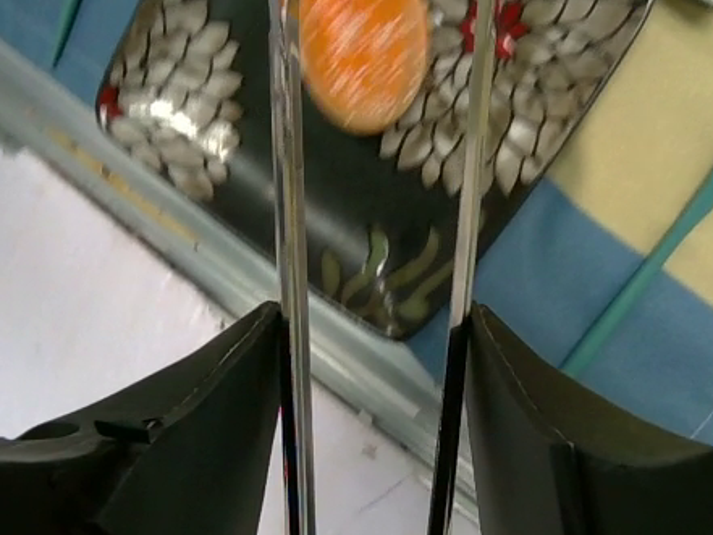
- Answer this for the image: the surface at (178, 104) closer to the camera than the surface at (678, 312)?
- No.
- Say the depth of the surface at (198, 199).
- About 0.307 metres.
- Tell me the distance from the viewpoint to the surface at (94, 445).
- About 0.071 metres.
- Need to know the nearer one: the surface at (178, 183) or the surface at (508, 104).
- The surface at (508, 104).
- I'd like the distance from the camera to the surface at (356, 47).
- About 0.246 metres.
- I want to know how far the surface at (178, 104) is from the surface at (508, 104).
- About 0.158 metres.
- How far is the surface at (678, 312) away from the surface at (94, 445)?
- About 0.260 metres.
